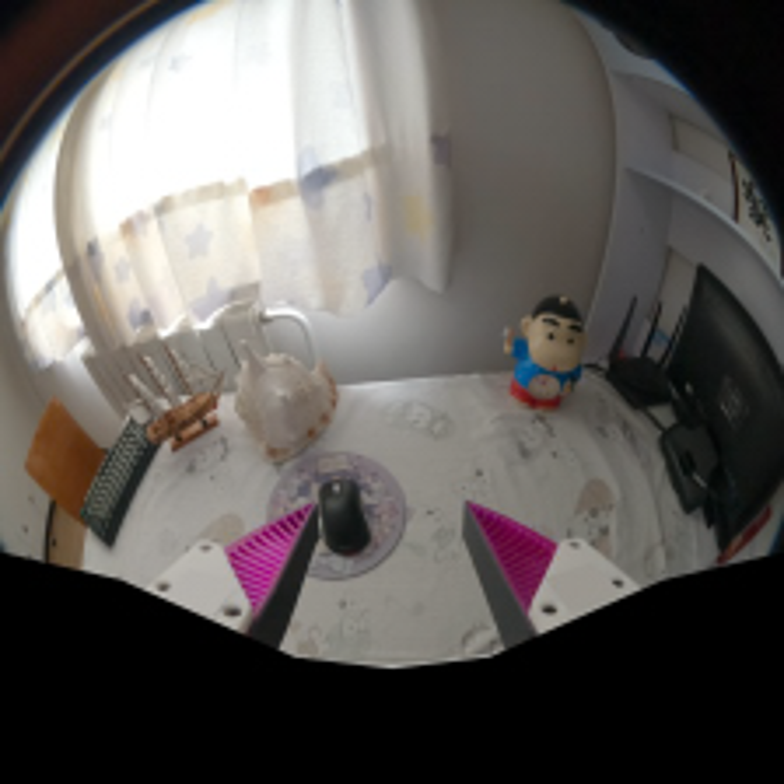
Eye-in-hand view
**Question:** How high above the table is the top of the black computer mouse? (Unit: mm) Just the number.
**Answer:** 49

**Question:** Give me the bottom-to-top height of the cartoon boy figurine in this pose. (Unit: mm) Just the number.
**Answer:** 215

